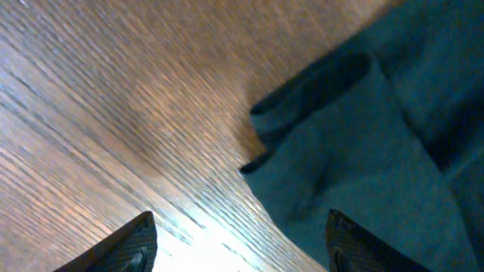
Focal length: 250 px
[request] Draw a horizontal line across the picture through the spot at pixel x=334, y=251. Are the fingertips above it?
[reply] yes
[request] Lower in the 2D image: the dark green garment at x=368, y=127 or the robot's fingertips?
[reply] the robot's fingertips
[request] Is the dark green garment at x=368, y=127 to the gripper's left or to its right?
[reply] right
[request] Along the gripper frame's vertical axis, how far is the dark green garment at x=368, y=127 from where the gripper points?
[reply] up 2.5 centimeters
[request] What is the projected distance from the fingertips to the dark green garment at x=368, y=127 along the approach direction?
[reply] approx. 3.6 centimeters
